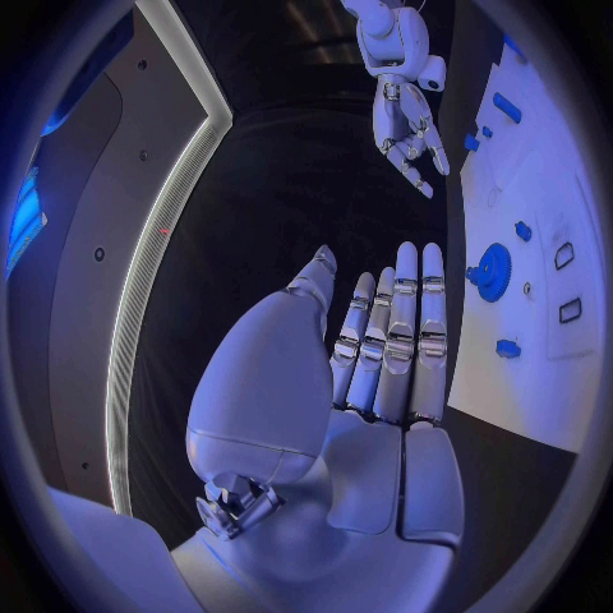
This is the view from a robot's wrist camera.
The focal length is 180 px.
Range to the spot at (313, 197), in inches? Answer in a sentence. The spot at (313, 197) has a depth from the camera of 29.6 in.
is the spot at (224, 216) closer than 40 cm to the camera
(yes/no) No.
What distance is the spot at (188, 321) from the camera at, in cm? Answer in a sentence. In camera coordinates, the spot at (188, 321) has a depth of 77.2 cm.
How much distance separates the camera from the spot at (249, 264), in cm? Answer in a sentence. The depth of the spot at (249, 264) is 74.6 cm.
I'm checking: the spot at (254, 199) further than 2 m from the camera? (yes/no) No.
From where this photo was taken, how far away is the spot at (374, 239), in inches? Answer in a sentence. The camera sees the spot at (374, 239) at a depth of 25.5 in.
